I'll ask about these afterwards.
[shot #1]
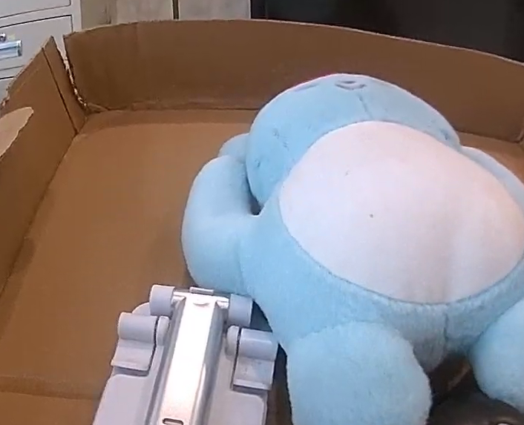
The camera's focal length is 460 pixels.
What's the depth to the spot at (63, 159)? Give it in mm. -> Roughly 296 millimetres from the viewpoint.
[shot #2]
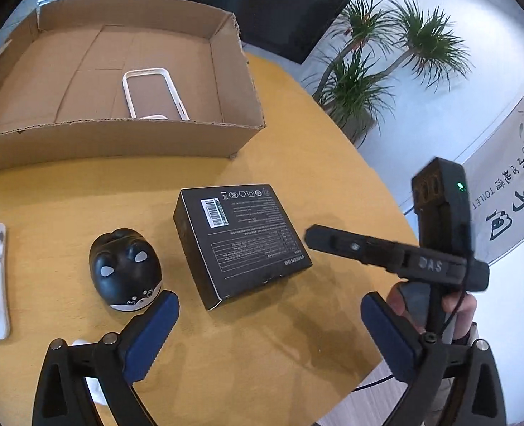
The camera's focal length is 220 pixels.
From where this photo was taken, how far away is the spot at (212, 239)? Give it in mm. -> Looks like 167 millimetres.
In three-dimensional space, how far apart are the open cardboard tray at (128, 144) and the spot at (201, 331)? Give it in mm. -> Approximately 205 millimetres.
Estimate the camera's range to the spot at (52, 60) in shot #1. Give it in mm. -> About 297 millimetres from the camera.
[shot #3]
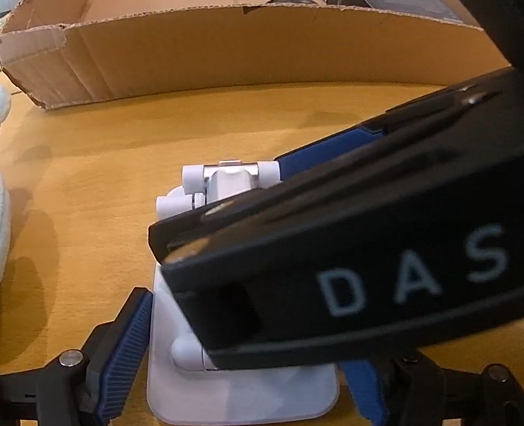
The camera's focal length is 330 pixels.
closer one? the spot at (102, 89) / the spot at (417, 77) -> The spot at (102, 89).
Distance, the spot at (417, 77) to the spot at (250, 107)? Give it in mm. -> The distance is about 142 millimetres.
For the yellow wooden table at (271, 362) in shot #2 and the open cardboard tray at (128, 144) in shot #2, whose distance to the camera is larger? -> The open cardboard tray is further away.
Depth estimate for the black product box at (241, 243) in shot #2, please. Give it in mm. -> I'd estimate 177 millimetres.
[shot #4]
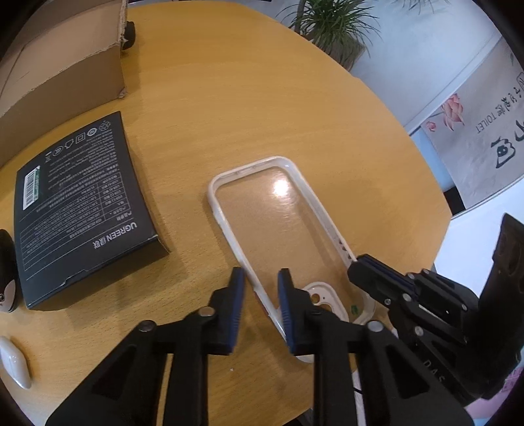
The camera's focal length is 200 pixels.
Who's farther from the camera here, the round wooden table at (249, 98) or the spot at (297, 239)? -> The round wooden table at (249, 98), it's more distant.
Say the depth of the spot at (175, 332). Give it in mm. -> The depth is 68 millimetres.
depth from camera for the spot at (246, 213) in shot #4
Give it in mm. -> 154 millimetres from the camera.
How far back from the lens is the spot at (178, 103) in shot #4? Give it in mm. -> Looks like 172 millimetres.
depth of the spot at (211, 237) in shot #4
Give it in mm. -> I'd estimate 135 millimetres.
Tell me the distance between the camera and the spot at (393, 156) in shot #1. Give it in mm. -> Close to 165 millimetres.
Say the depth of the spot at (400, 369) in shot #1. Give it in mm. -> It's about 130 millimetres away.
